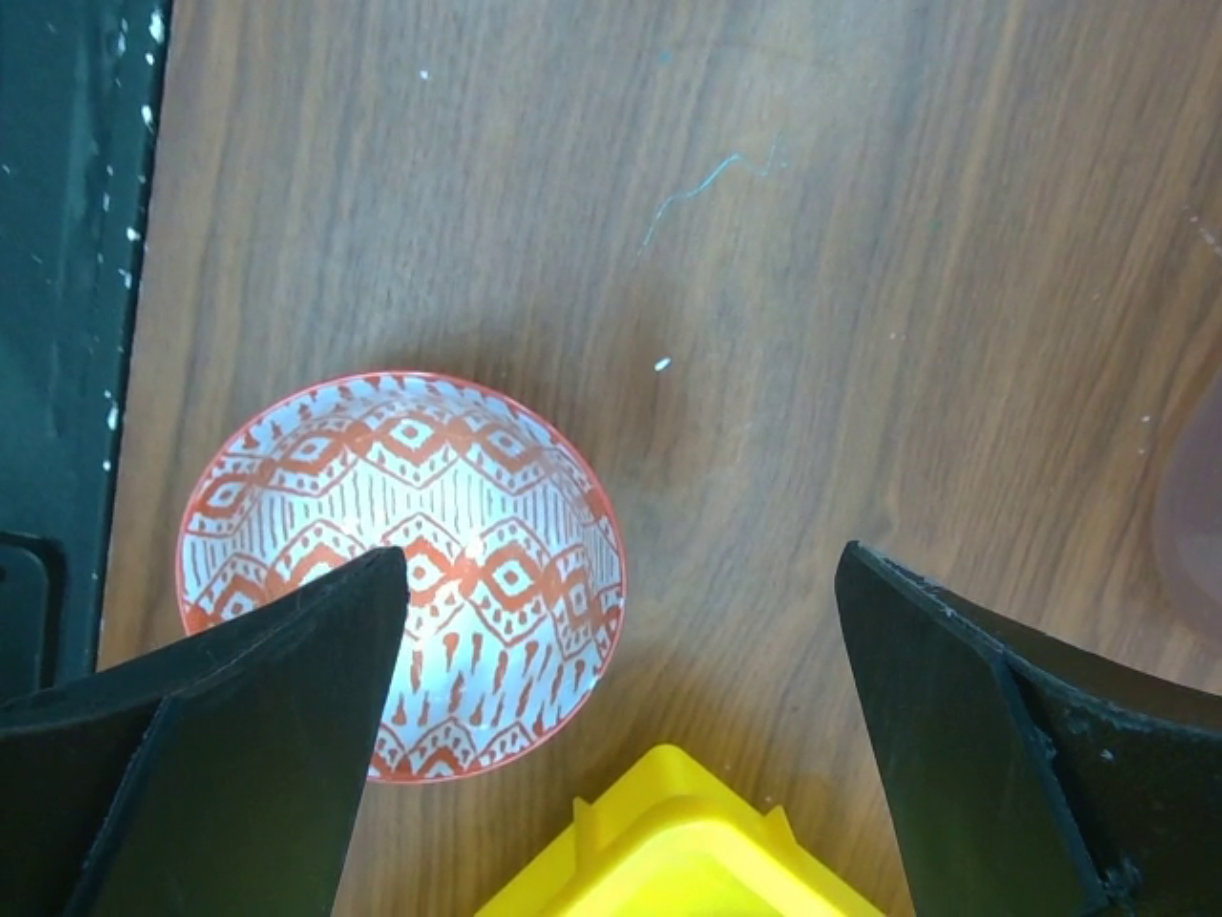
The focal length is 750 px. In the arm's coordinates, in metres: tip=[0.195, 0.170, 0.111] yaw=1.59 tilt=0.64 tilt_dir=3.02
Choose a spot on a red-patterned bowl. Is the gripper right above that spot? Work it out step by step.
Red-patterned bowl: pixel (430, 467)
Spot straight below the gripper: (601, 492)
Gap right in the picture ≈ -0.050 m
Gap up in the picture ≈ -0.003 m
Picture right, in the arm's axes = (cos(yaw), sin(yaw)) = (cos(1.59), sin(1.59)) = (-0.019, 1.000)
Picture up, in the arm's axes = (-sin(yaw), cos(yaw)) = (-1.000, -0.019)
Move = gap right * picture right + gap up * picture up = -0.050 * (-0.019, 1.000) + (-0.003) * (-1.000, -0.019) = (0.004, -0.050) m
Target = tip + move = (0.195, 0.170) + (0.004, -0.050) = (0.199, 0.120) m
Length of the move = sqrt(0.004^2 + (-0.050)^2) = 0.050 m
Lined up (within 0.02 m)? 0.050 >= 0.02, so no
